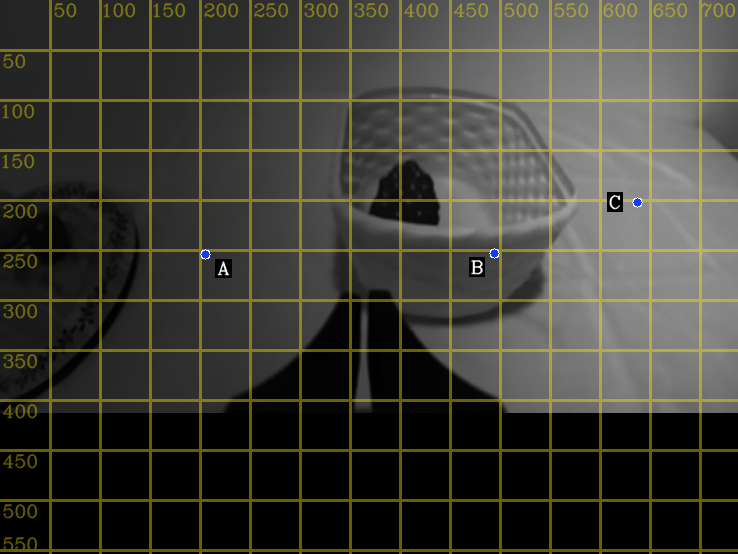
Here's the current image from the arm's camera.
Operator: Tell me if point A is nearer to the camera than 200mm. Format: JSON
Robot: {"value": false}
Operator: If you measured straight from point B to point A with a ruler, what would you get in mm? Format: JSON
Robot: {"value_mm": 256}
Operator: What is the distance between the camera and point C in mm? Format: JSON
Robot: {"value_mm": 446}
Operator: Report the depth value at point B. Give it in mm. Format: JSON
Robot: {"value_mm": 258}
